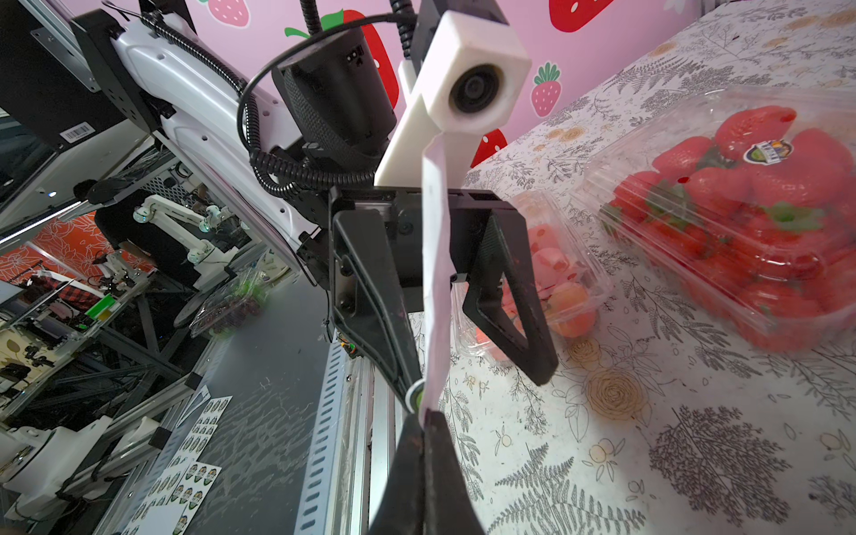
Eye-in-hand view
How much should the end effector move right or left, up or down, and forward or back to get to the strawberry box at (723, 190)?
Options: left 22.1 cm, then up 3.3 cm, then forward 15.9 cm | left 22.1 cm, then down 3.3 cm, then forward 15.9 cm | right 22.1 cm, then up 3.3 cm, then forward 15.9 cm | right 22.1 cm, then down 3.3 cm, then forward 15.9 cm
right 22.1 cm, then up 3.3 cm, then forward 15.9 cm
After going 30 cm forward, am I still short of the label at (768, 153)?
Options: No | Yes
No
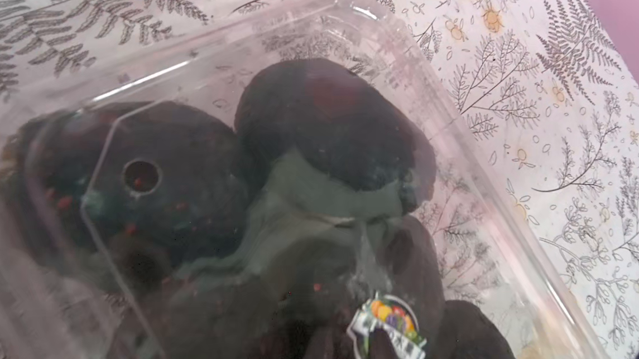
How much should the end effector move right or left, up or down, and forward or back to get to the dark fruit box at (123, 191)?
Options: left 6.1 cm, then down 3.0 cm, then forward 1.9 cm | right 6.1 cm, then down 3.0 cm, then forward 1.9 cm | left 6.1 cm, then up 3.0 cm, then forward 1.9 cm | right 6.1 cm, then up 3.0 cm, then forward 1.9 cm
left 6.1 cm, then up 3.0 cm, then forward 1.9 cm
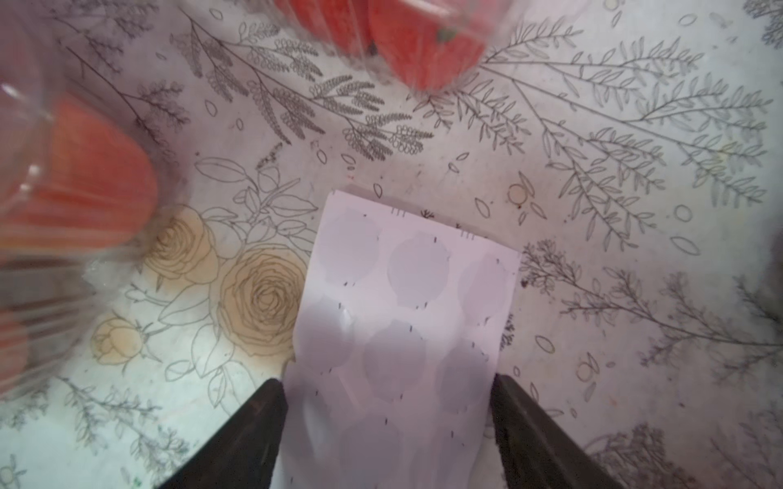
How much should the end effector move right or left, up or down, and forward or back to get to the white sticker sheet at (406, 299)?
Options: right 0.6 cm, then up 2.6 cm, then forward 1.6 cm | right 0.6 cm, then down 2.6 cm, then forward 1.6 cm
right 0.6 cm, then up 2.6 cm, then forward 1.6 cm
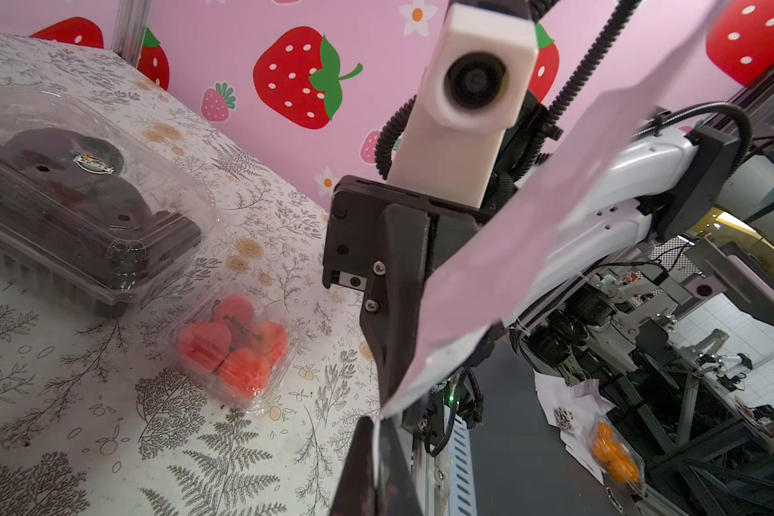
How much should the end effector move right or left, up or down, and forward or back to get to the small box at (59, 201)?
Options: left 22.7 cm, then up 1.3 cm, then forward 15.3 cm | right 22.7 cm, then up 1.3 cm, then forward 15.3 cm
left 22.7 cm, then up 1.3 cm, then forward 15.3 cm
